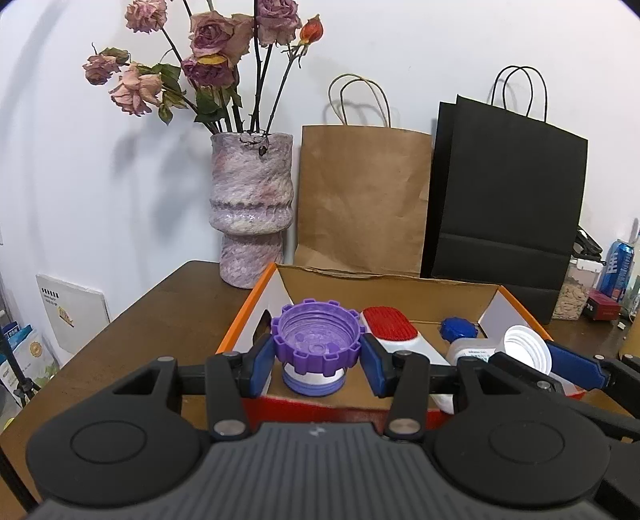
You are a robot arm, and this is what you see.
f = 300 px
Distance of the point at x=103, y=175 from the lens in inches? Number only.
21.9
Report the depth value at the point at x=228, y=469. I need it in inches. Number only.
1.8
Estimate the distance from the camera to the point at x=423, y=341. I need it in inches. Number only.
10.7
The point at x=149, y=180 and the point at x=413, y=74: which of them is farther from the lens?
point at x=149, y=180
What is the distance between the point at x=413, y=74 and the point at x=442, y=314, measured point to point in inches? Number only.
15.5
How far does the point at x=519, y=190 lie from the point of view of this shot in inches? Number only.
14.1
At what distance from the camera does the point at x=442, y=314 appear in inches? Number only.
15.9
